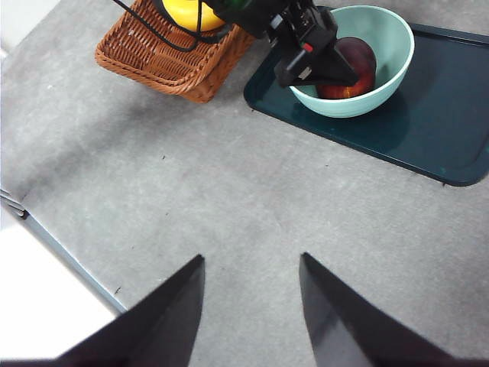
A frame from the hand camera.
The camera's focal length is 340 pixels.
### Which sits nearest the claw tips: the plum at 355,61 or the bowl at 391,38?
plum

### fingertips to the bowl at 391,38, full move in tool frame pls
13.6 cm to the right, 8.1 cm up, 25.8 cm forward

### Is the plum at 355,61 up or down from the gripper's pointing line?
up

